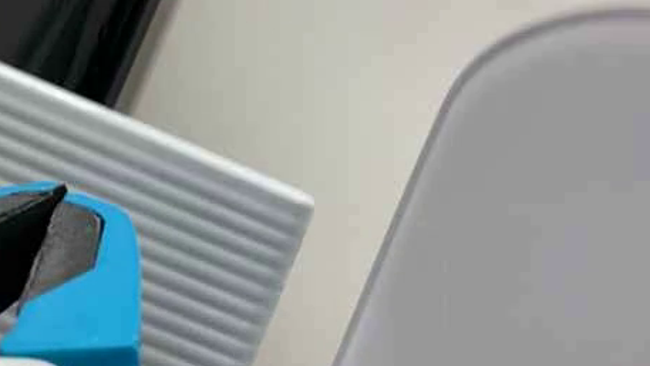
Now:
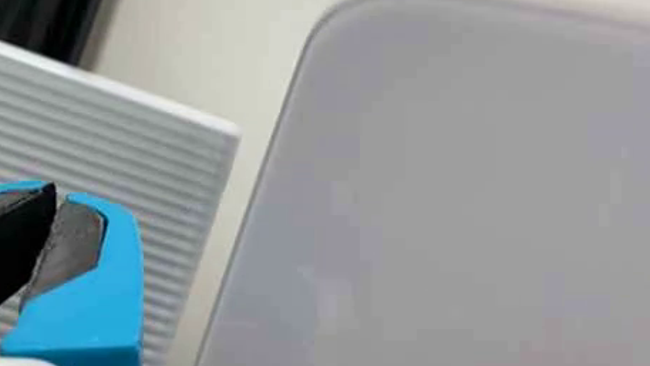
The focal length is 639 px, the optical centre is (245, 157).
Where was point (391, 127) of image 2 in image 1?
[596, 261]
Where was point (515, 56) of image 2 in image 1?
out of view
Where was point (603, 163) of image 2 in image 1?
out of view
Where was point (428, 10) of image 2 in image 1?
out of view
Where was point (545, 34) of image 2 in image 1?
out of view
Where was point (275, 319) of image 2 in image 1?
out of view
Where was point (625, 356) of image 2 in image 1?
out of view
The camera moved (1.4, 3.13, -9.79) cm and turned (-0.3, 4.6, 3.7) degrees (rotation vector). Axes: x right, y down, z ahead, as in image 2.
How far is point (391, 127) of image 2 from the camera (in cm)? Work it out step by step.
Match in image 1: (596, 261)
Lens distortion: small
With the camera's turn undone = (596, 261) rotated by (0.3, -4.6, -3.7) degrees = (537, 233)
Shift in x = 537 - 391 = 146 px
Pixels from centre = 537 - 245 = 292 px
Depth = (focal length * move right - pixels from centre * move ahead) / shift = (639 * 1.4 - 292 * (-9.79)) / 146 = (894.6 - (-2858.68)) / 146 = 3753.28 / 146 = 25.7 cm
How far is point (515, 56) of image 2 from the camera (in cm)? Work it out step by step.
Match in image 1: out of view, so can't triangulate
Estimated depth ≈ 25.3 cm
